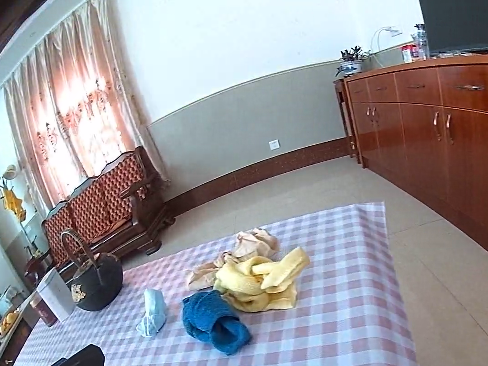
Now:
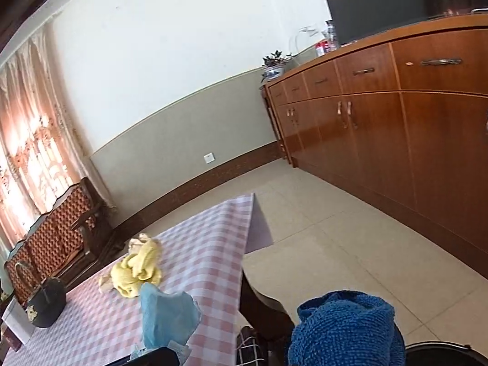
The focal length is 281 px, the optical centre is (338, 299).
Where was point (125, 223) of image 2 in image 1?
[177, 198]
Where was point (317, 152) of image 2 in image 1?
[396, 158]
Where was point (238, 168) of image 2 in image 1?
[302, 159]
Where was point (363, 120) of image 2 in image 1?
[462, 137]
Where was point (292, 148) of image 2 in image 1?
[364, 147]
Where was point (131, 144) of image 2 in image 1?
[193, 119]
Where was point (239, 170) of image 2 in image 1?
[303, 161]
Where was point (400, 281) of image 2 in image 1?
[484, 311]
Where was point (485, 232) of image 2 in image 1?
out of view
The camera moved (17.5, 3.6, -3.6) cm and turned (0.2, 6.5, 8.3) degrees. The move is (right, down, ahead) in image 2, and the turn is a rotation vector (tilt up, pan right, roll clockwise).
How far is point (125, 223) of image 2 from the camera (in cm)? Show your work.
Same point in image 1: (177, 198)
Lens distortion: too large to triangulate
Estimated depth ≈ 211.5 cm
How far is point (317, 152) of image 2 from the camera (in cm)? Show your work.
Same point in image 1: (396, 158)
Lens distortion: too large to triangulate
Estimated depth ≈ 151.9 cm
